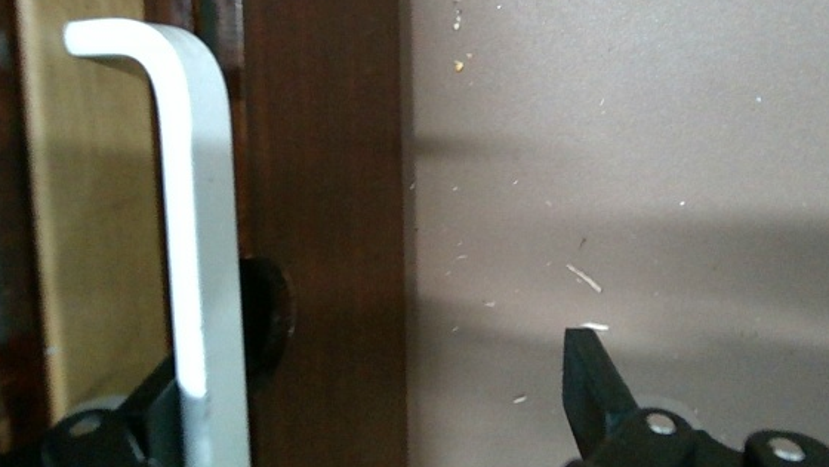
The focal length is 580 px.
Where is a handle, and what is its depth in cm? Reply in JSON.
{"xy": [181, 67], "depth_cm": 11.6}
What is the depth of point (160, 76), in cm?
11.7
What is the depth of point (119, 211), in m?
0.14
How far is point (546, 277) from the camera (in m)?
0.25
